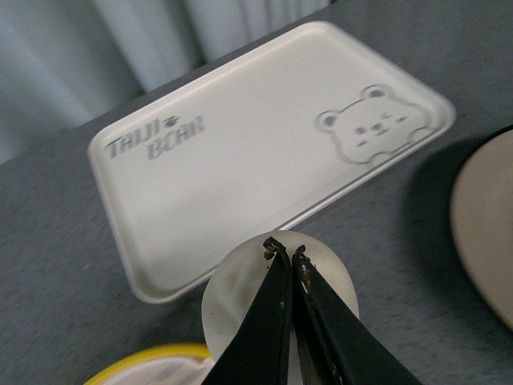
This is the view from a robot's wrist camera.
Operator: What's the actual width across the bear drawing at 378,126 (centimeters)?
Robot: About 10.6 cm.
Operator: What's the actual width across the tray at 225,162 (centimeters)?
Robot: About 38.4 cm.
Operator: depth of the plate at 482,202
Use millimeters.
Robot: About 260 mm.
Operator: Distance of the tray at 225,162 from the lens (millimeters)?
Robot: About 379 mm.
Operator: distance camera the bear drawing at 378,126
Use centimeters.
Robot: About 36.2 cm.
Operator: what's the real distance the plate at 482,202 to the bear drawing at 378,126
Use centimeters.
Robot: About 14.1 cm.
